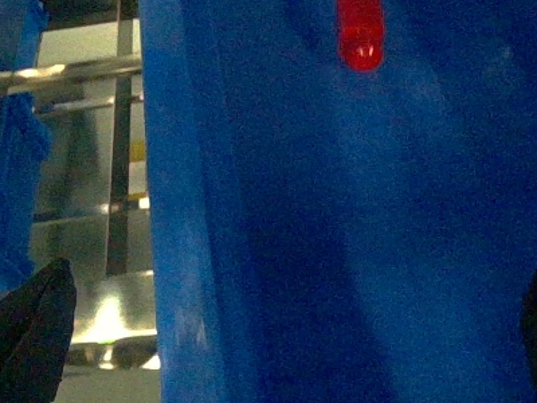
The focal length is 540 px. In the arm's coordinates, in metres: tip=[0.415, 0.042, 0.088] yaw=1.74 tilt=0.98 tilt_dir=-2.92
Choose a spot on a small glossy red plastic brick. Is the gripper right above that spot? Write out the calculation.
Small glossy red plastic brick: pixel (360, 31)
Going straight down, the gripper lands at: (297, 367)
Offset right in the image ≈ 0.050 m
Offset up in the image ≈ 0.229 m
Image right, in the arm's axes = (cos(yaw), sin(yaw)) = (cos(1.74), sin(1.74)) = (-0.168, 0.986)
Image up, in the arm's axes = (-sin(yaw), cos(yaw)) = (-0.986, -0.168)
Move = offset right * image right + offset up * image up = 0.050 * (-0.168, 0.986) + 0.229 * (-0.986, -0.168) = (-0.234, 0.011) m
Goal = tip + move = (0.415, 0.042) + (-0.234, 0.011) = (0.181, 0.053) m
Length of the move = sqrt((-0.234)^2 + 0.011^2) = 0.234 m
Lined up (within 0.02 m)? 0.234 >= 0.02, so no
